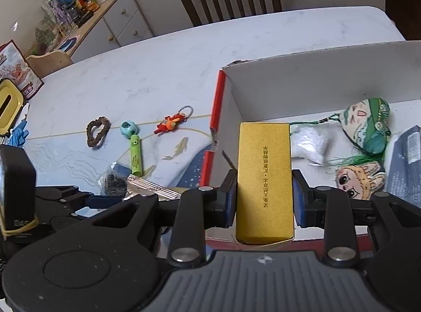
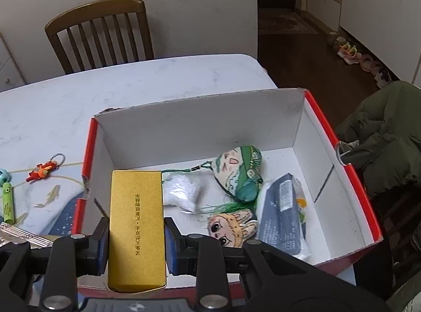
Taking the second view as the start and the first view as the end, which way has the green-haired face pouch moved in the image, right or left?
right
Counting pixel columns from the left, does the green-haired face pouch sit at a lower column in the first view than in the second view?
no
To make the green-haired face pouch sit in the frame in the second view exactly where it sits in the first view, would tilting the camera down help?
yes
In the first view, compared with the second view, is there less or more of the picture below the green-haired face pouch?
more
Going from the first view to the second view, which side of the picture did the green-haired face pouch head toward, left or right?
left
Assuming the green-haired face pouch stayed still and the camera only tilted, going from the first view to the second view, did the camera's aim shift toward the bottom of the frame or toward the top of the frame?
toward the top of the frame
